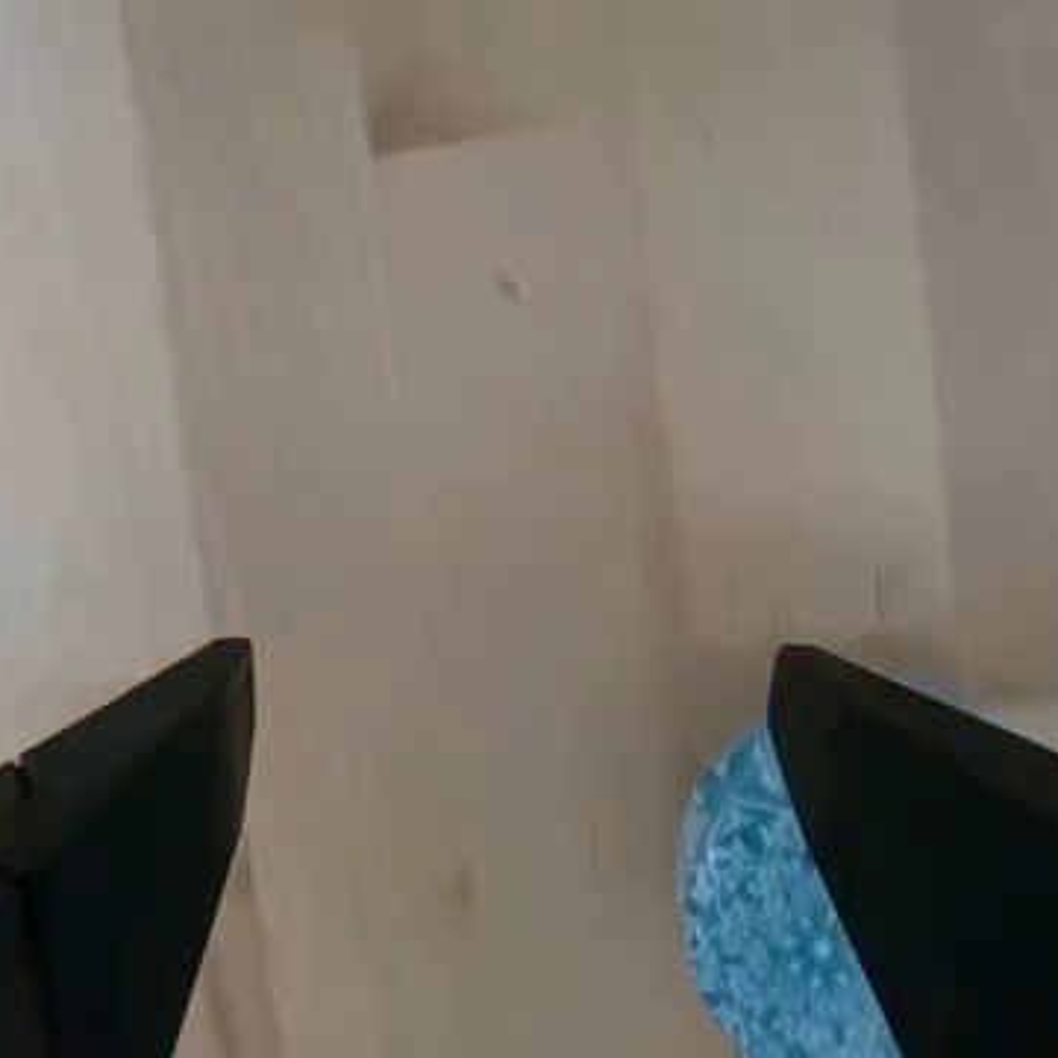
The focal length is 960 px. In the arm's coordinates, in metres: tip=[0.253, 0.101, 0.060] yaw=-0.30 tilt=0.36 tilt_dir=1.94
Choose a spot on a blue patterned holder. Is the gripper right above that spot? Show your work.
Blue patterned holder: at (786, 994)
Going straight down, the gripper lands at: (575, 594)
Offset right in the picture ≈ 0.035 m
Offset up in the picture ≈ -0.053 m
Picture right, in the arm's axes = (cos(yaw), sin(yaw)) = (cos(-0.30), sin(-0.30)) = (0.955, -0.296)
Picture up, in the arm's axes = (-sin(yaw), cos(yaw)) = (0.296, 0.955)
Move = offset right × picture right + offset up × picture up = 0.035 × (0.955, -0.296) + (-0.053) × (0.296, 0.955) = (0.018, -0.061) m
New position = tip + move = (0.253, 0.101) + (0.018, -0.061) = (0.271, 0.040) m
Length of the move = √(0.018² + (-0.061)²) = 0.064 m
Lined up (within 0.02 m)? 0.064 ≥ 0.02, so no
